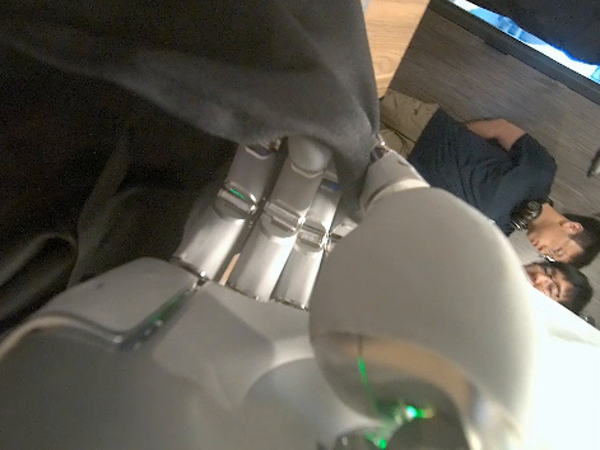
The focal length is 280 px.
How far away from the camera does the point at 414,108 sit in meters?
1.482

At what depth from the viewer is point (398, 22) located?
1.512ft

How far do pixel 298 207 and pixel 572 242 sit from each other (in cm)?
143.3

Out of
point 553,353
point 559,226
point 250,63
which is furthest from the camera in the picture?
point 559,226

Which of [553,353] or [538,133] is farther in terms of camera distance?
[538,133]

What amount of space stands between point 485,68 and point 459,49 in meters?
0.163

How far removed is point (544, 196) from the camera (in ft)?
4.020

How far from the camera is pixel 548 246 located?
1.121 meters

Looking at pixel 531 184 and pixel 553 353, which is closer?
pixel 553 353

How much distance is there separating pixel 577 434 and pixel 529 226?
923mm

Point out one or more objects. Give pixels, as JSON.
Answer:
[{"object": "dark cloth", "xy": [83, 111]}]

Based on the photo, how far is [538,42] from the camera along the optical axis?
1297 millimetres

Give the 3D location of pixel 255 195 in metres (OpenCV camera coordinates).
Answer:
(-0.017, -0.010, 0.108)

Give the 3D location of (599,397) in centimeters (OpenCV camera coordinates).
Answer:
(62.4, 33.2, 56.8)

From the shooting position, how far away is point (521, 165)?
48.38 inches

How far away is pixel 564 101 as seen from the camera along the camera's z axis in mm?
1289

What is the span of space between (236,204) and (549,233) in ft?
4.802

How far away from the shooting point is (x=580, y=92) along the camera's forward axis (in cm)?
125.7
